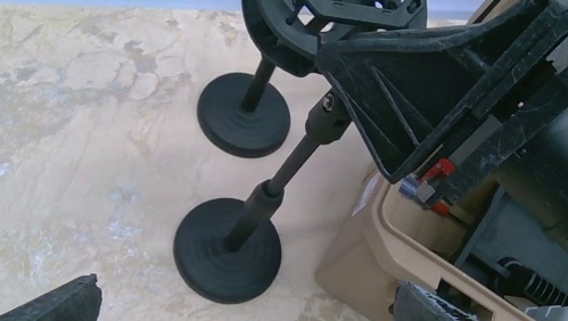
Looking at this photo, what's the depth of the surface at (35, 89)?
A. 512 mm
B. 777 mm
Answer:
A.
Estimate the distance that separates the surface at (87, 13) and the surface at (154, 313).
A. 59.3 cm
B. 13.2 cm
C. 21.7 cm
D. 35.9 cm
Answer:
D.
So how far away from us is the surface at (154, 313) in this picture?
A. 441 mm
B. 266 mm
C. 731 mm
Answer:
A.
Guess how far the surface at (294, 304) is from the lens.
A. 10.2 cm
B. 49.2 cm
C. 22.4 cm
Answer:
B.
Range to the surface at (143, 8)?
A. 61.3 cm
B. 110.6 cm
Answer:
A.
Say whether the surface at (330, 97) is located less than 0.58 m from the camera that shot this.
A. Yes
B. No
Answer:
A.
